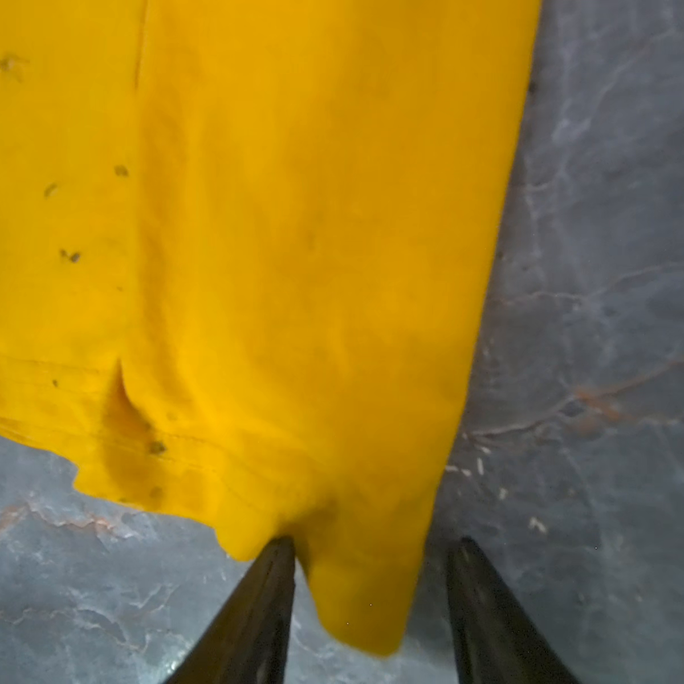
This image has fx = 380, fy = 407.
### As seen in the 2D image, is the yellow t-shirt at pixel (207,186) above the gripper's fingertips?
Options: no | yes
yes

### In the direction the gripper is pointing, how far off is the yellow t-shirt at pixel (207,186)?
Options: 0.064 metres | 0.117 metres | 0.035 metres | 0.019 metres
0.035 metres

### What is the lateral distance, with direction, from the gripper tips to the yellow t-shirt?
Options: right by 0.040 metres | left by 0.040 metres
left by 0.040 metres

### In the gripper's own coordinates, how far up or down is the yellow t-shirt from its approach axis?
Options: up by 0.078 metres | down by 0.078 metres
up by 0.078 metres

